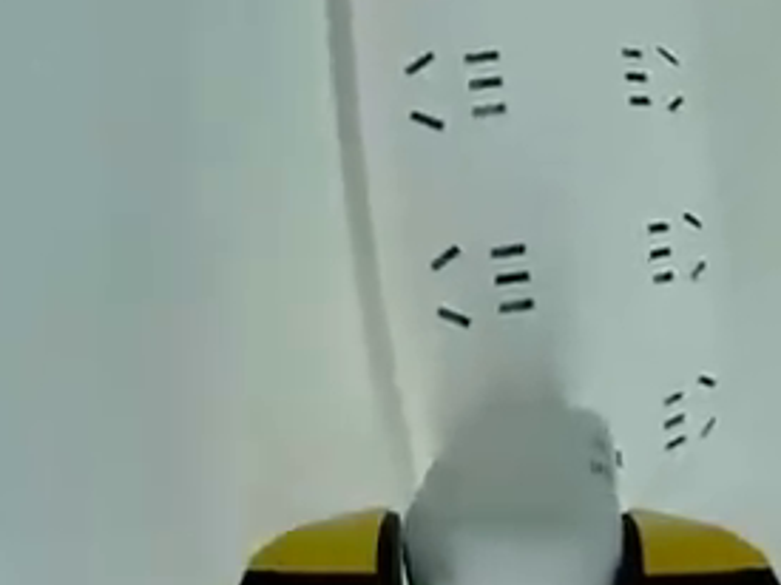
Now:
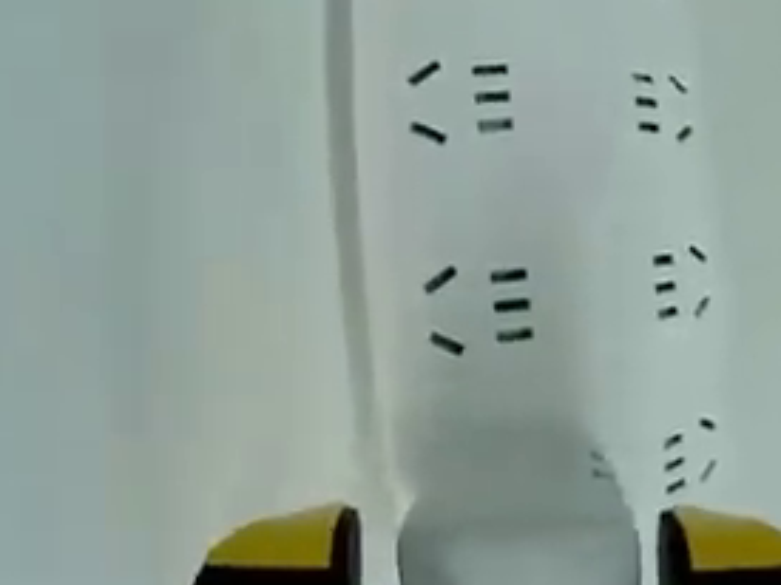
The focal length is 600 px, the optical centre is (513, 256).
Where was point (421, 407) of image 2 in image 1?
[433, 376]
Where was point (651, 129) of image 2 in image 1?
[642, 102]
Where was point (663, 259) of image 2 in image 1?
[657, 227]
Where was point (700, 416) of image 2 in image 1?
[699, 373]
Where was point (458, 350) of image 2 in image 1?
[465, 323]
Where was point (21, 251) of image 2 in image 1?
[54, 251]
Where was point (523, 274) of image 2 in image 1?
[522, 248]
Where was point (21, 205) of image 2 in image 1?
[51, 209]
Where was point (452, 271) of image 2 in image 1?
[456, 249]
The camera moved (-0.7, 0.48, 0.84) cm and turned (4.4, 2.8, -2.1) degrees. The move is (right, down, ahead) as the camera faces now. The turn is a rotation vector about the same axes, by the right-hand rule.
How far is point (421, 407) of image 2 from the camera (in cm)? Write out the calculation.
In image 1: (433, 376)
Lens distortion: small
Without the rotation = (433, 376) rotated by (-4.4, -2.8, 2.1) degrees = (396, 422)
Parallax in x = 396 - 421 = -25 px
Pixels from centre = 396 - 513 = -117 px
Depth = (focal length × move right - pixels from centre × move ahead) / parallax = (600 × (-0.7) - (-117) × 0.84) / (-25) = (-420 - (-98.28)) / (-25) = -321.72 / (-25) = 12.9 cm
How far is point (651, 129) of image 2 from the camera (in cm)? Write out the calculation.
In image 1: (642, 102)
Lens distortion: small
Without the rotation = (642, 102) rotated by (-4.4, -2.8, 2.1) degrees = (614, 156)
Parallax in x = 614 - 651 = -37 px
Pixels from centre = 614 - 513 = 101 px
Depth = (focal length × move right - pixels from centre × move ahead) / parallax = (600 × (-0.7) - 101 × 0.84) / (-37) = (-420 - 84.84) / (-37) = -504.84 / (-37) = 13.6 cm
